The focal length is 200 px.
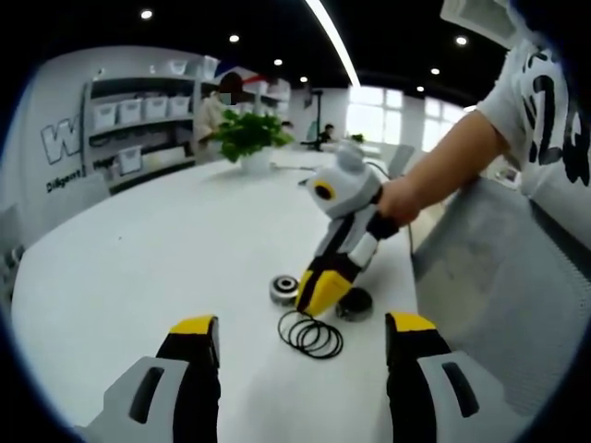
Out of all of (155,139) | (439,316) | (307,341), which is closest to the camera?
(307,341)

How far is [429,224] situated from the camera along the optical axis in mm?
2204

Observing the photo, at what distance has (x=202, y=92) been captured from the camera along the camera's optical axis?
2.119 m

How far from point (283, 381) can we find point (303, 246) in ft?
0.750

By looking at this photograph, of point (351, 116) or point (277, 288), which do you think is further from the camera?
point (351, 116)

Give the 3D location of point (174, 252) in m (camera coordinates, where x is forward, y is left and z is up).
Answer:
(0.299, 0.225, -0.046)

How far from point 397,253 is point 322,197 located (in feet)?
0.632

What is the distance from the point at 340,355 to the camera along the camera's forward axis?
16.0 centimetres

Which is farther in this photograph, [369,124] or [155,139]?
[369,124]

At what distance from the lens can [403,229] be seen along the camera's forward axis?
410 mm

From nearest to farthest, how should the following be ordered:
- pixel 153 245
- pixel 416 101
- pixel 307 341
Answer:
1. pixel 307 341
2. pixel 153 245
3. pixel 416 101

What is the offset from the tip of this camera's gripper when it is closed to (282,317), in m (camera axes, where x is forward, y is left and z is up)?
(0.086, 0.023, -0.041)

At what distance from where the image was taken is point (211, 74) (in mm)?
1913

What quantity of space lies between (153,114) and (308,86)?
1866 millimetres

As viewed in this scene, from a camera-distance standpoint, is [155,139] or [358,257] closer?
[358,257]

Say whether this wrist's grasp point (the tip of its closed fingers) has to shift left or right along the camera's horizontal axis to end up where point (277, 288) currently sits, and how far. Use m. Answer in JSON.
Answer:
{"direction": "left", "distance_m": 0.030}

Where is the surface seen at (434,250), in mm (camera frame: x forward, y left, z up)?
(279, -230, -40)

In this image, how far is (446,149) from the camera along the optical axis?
21.3 centimetres

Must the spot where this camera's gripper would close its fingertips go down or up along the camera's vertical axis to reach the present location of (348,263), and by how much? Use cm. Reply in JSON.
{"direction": "up", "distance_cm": 2.3}

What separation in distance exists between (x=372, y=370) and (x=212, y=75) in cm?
318.5

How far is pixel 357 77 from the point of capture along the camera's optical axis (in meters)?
3.873

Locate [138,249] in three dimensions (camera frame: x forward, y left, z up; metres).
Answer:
(0.292, 0.319, -0.045)

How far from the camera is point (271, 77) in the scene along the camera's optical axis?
3546mm

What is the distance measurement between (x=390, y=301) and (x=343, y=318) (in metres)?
0.072

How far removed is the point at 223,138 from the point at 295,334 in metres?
0.784

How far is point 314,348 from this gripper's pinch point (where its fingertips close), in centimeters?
8.3

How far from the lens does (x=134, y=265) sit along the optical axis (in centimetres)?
25.1
